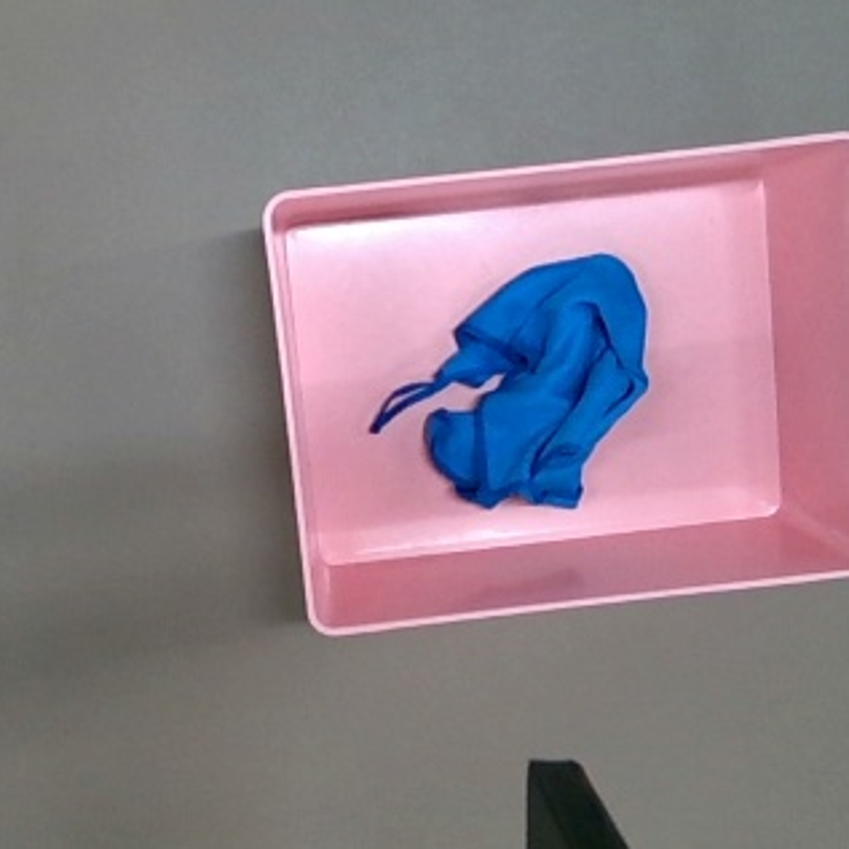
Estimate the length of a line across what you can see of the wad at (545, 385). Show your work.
True size: about 16.9 cm
Edge pixels: (450, 484), (640, 287)
Size in pixels = sqrt((640 - 450)^2 + (484 - 287)^2) = 274 px
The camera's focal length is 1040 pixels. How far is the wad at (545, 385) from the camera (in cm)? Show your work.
Depth = focal length * true size / size in pixels = 1040 * 16.9 / 274 = 64.1 cm
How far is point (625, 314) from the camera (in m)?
0.637
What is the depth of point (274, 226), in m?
0.589
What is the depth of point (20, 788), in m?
0.699
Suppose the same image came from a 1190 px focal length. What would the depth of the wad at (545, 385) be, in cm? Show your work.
Depth = focal length * true size / size in pixels = 1190 * 16.9 / 274 = 73.4 cm
